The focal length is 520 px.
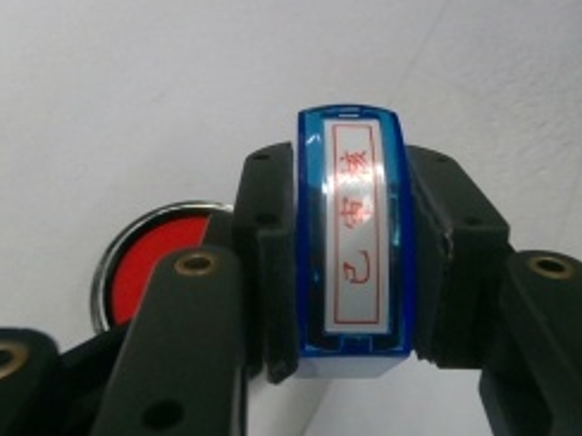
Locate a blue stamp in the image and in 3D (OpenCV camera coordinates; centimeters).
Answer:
(354,241), at (1.2, 0.5, 9.9)

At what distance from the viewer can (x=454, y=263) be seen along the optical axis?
0.085 meters

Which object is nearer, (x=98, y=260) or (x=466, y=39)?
(x=98, y=260)

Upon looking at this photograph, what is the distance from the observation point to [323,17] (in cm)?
25.8

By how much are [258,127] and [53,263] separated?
9.7 centimetres

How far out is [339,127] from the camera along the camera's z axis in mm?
110

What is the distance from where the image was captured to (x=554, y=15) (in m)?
0.280

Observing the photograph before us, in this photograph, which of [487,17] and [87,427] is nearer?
[87,427]

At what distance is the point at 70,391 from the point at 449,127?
8.14 inches

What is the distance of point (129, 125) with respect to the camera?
0.218 metres

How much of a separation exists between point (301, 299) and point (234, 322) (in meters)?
0.033

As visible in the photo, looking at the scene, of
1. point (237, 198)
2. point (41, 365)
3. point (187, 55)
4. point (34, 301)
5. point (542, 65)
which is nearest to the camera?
point (41, 365)

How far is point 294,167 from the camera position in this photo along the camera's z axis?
10.8cm

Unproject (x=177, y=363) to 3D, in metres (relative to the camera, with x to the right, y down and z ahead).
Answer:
(-0.013, 0.017, 0.061)

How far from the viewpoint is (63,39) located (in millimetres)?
234

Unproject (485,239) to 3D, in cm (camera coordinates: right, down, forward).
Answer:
(3.2, 0.4, 8.4)

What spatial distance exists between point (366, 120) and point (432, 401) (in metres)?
0.115

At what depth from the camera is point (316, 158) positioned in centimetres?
10.6
